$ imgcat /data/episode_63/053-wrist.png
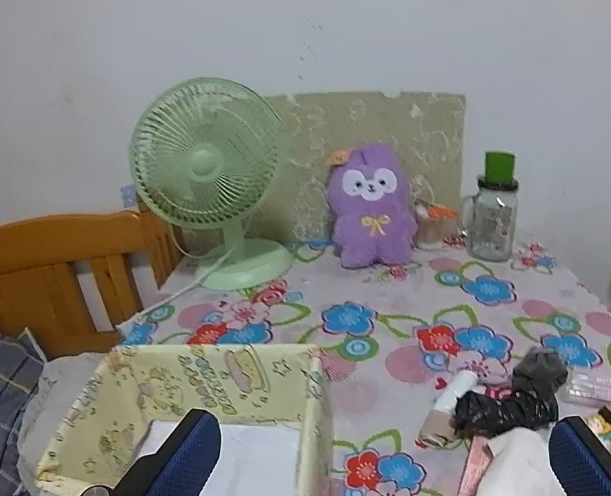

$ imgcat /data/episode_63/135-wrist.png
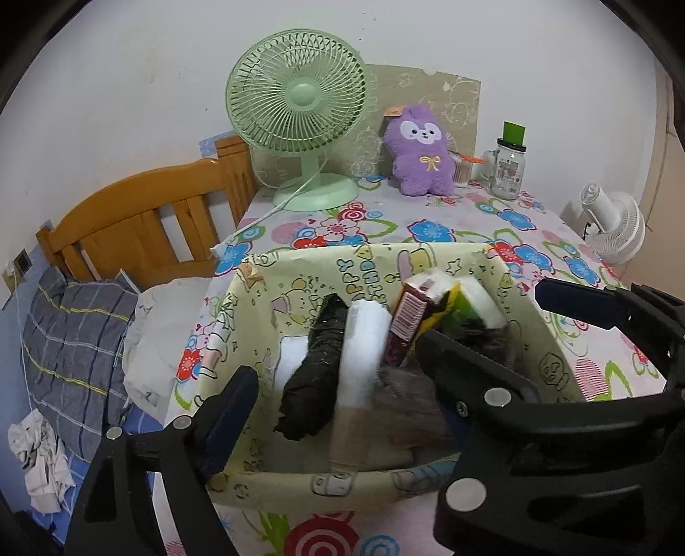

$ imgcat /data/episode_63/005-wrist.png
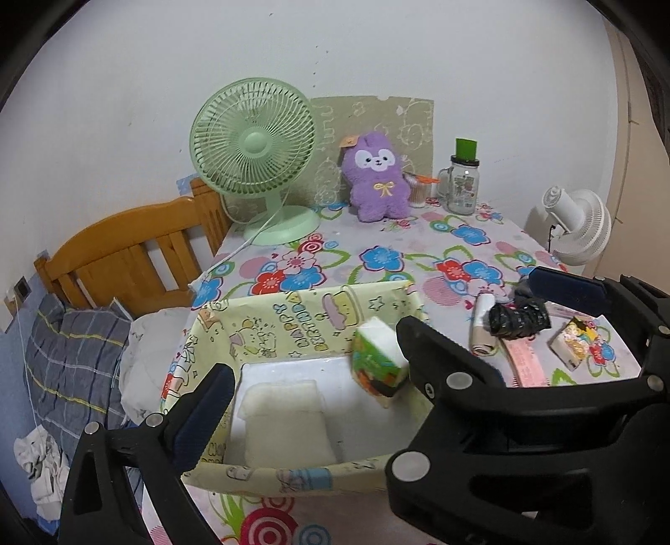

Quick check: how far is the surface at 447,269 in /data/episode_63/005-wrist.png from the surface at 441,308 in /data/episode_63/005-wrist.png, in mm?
99
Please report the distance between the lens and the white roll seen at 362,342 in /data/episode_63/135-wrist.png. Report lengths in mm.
144
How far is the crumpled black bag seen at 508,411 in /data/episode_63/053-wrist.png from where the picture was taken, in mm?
289
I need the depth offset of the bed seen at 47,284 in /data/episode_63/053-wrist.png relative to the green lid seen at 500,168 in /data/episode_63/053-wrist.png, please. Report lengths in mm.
242
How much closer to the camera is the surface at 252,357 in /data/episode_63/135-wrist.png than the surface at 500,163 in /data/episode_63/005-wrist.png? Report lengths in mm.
451
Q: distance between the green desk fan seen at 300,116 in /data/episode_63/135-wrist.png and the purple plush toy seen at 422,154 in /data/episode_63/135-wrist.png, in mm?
266
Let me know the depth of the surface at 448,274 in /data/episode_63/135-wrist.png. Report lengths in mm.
193
